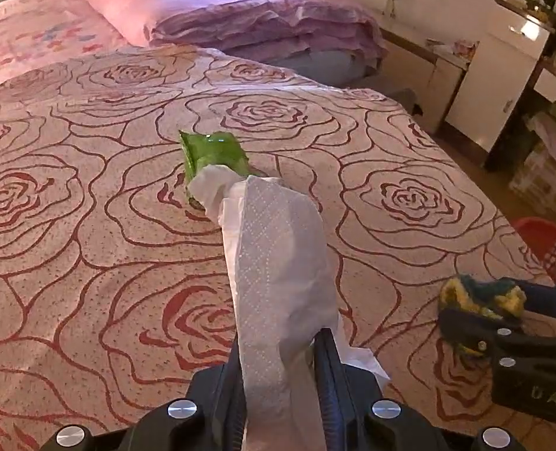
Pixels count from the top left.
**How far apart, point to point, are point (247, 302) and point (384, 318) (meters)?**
0.107 meters

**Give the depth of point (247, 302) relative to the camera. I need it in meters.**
0.113 meters

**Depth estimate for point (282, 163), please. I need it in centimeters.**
27.2 centimeters

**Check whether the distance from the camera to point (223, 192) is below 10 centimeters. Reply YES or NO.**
NO

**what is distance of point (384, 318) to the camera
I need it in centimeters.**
19.1 centimeters

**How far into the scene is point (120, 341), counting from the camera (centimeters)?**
15.3 centimeters

